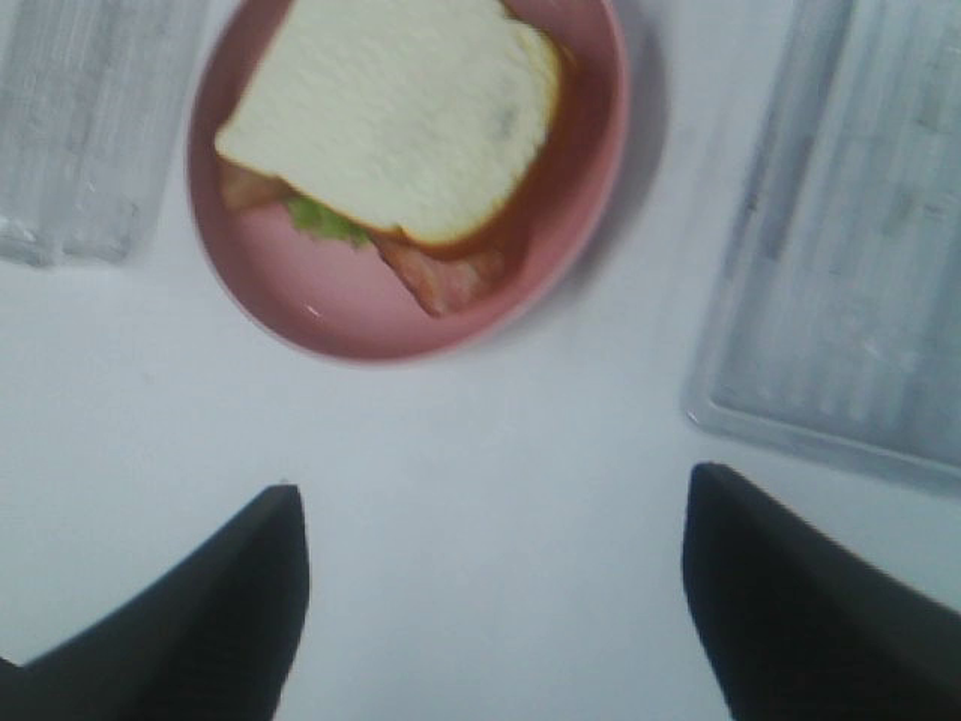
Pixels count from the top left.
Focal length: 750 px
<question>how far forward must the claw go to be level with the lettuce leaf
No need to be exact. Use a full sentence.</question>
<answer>The approach depth from the fingertips to the lettuce leaf is about 9 inches.</answer>
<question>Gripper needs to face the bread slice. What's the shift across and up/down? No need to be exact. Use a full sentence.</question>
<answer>Getting the TCP in line with the bread slice takes 1 inch left and 2 inches up.</answer>
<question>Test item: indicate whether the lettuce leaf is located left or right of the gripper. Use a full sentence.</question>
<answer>Compared with the jaws, the lettuce leaf is off to the left.</answer>
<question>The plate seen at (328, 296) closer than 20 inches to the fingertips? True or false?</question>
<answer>true</answer>
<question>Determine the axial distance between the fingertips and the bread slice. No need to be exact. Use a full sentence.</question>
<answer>The axial distance from the jaws to the bread slice is 8 inches.</answer>
